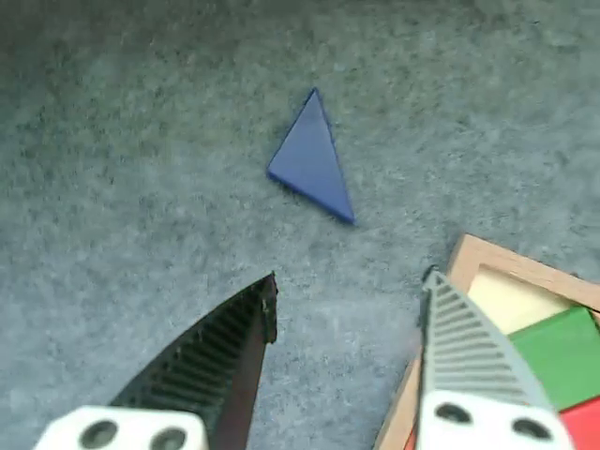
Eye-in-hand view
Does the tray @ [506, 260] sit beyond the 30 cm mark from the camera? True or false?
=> false
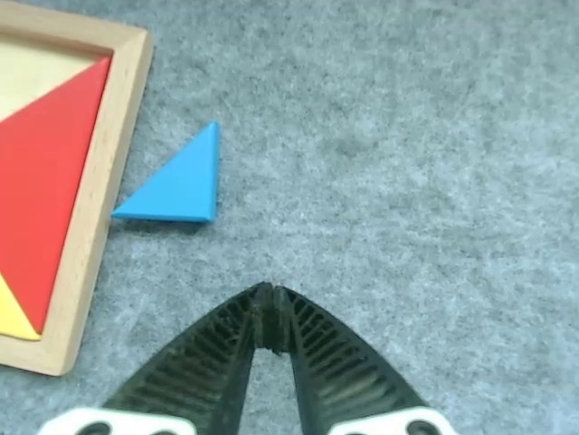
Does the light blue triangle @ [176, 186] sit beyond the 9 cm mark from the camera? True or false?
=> true
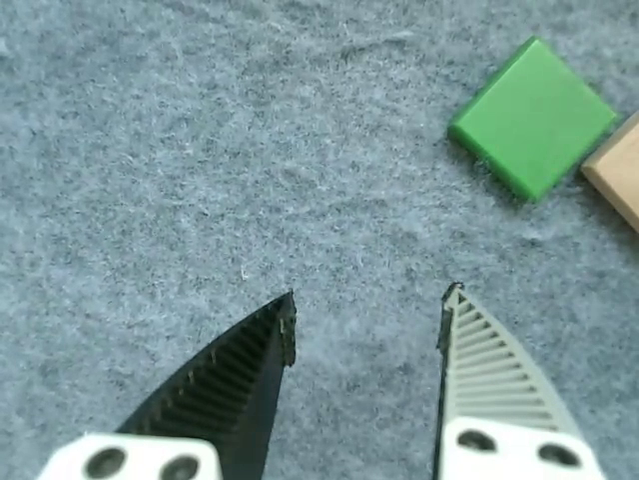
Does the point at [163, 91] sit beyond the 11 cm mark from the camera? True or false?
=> true
